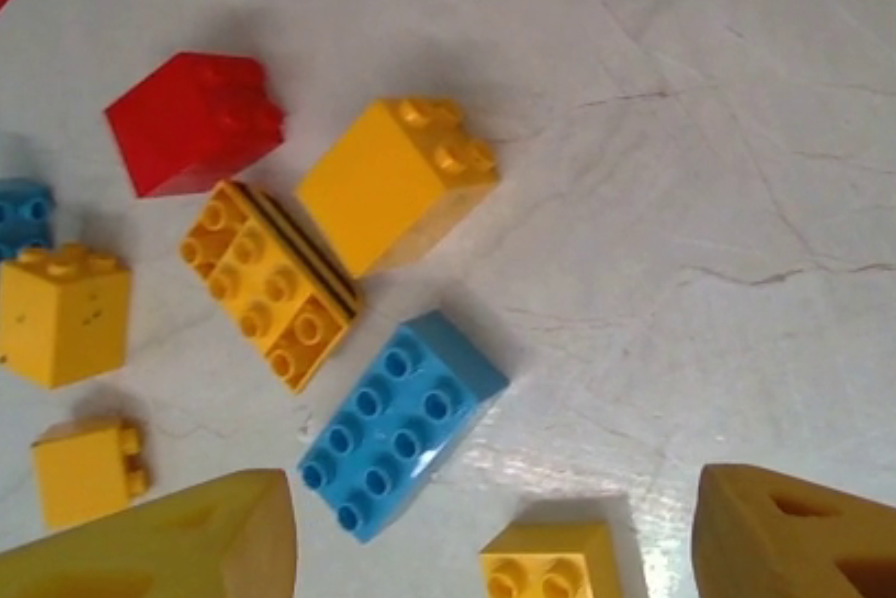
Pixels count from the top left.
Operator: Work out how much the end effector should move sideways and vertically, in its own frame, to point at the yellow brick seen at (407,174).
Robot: Left by 2.0 cm / down by 2.2 cm.
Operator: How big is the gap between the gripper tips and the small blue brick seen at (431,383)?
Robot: 14.7 cm.
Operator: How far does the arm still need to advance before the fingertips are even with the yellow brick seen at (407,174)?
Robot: 13.3 cm.
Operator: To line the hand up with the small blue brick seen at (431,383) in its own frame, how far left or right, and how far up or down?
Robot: Left by 1.5 cm / down by 8.0 cm.
